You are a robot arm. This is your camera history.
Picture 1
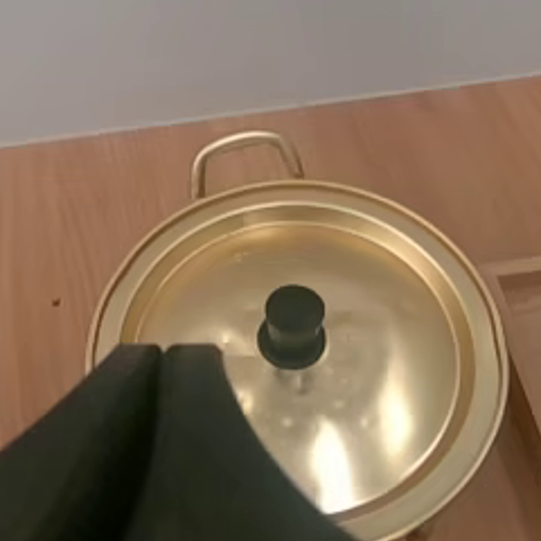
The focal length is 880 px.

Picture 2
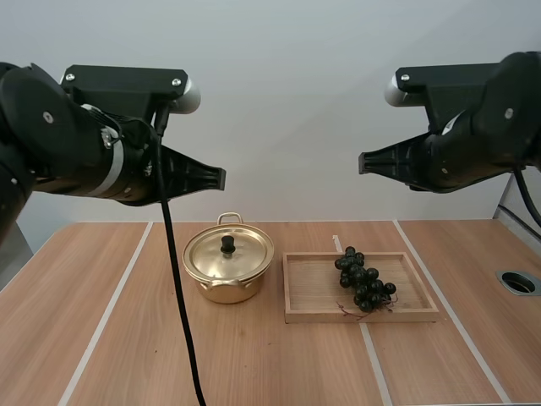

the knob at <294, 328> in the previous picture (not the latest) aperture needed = 25 millimetres
